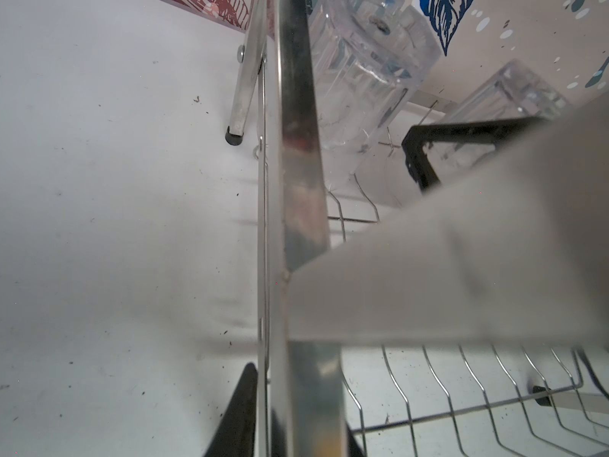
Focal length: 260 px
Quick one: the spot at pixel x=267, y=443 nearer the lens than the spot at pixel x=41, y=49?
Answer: yes
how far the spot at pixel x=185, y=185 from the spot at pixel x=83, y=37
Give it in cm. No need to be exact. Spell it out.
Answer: sixteen centimetres
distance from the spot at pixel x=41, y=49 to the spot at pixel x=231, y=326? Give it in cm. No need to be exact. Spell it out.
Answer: twenty-six centimetres
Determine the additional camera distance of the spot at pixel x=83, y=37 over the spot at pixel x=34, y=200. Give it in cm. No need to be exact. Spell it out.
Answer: five centimetres
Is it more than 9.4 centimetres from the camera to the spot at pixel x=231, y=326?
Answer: yes
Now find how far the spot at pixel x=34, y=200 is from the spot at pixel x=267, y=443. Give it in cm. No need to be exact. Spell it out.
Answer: twenty-one centimetres
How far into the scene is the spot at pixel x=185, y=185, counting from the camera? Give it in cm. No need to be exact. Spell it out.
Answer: twenty centimetres
